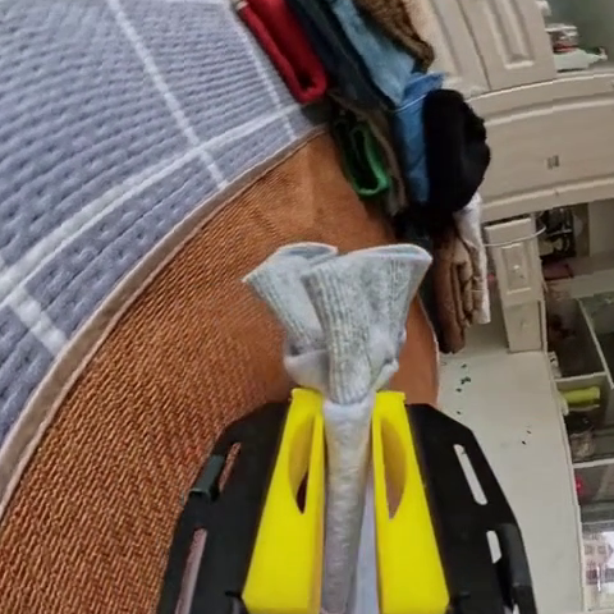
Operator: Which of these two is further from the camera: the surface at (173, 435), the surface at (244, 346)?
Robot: the surface at (244, 346)
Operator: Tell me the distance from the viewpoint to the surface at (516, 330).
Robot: 2.804 m
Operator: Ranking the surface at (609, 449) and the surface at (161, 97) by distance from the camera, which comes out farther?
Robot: the surface at (609, 449)
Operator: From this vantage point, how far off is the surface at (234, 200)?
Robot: 0.481 m
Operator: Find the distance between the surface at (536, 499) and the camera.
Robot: 1.896 m
